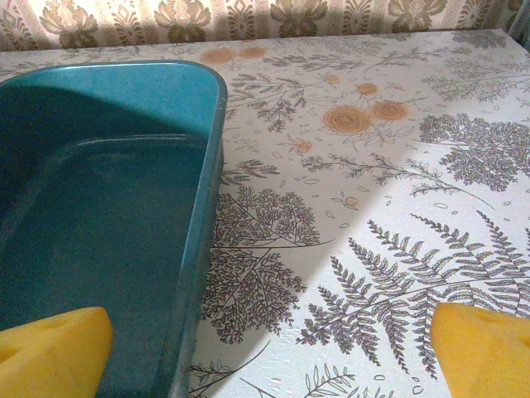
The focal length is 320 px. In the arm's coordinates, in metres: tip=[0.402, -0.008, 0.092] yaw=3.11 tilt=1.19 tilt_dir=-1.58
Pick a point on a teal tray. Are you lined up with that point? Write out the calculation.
Teal tray: at (111, 148)
Going straight down, the gripper lands at: (278, 388)
Gap right in the image ≈ -0.128 m
Gap up in the image ≈ 0.170 m
Image right, in the arm's axes = (cos(yaw), sin(yaw)) = (cos(3.11), sin(3.11)) = (-1.000, 0.032)
Image up, in the arm's axes = (-sin(yaw), cos(yaw)) = (-0.032, -1.000)
Move = gap right × image right + gap up × image up = -0.128 × (-1.000, 0.032) + 0.170 × (-0.032, -1.000) = (0.123, -0.174) m
Target = tip + move = (0.402, -0.008) + (0.123, -0.174) = (0.525, -0.182) m
Distance to move = √(0.123² + (-0.174)²) = 0.213 m
Lined up (within 0.02 m)? 0.213 ≥ 0.02, so no
